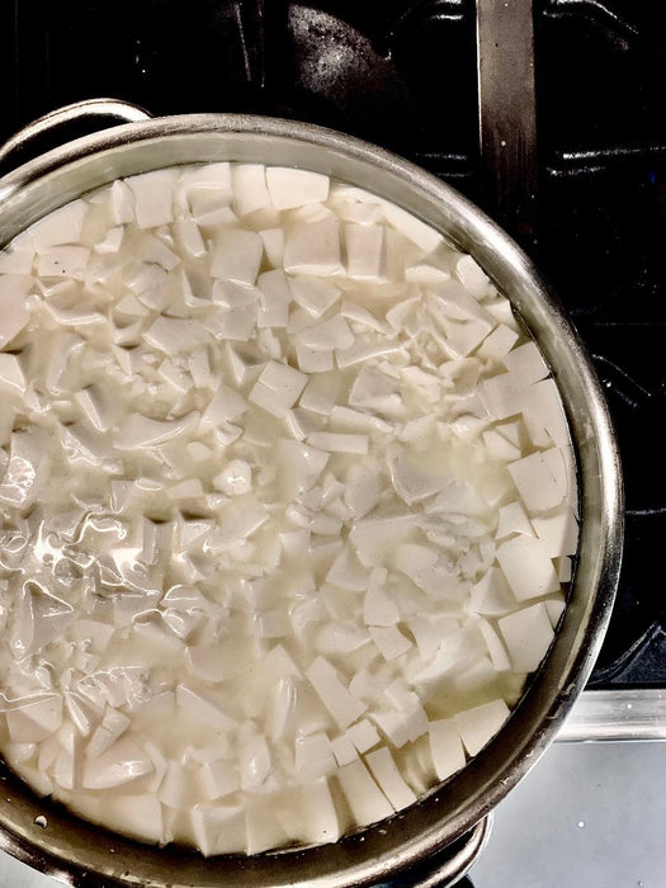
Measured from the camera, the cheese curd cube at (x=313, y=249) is 55 cm away.
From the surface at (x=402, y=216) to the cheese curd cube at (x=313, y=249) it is 4 cm.
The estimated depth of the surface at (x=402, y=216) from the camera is 56 cm.
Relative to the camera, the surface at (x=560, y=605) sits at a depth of 56 cm.
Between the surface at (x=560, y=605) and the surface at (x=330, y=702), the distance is 11 cm.
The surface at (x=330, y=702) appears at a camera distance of 54 cm.
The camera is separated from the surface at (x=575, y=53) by 63 cm.
